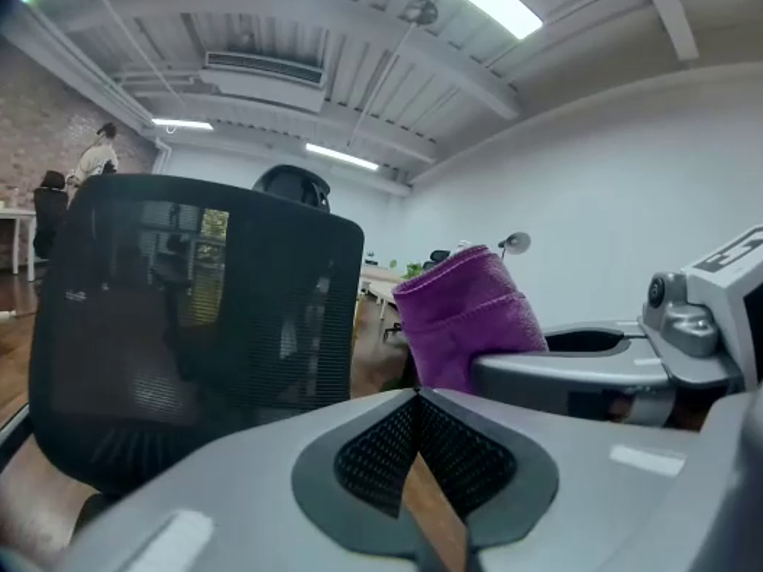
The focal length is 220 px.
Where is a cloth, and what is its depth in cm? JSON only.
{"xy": [464, 320], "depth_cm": 12.7}
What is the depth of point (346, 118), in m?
2.616
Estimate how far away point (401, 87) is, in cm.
209.2
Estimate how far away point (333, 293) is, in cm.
27.8
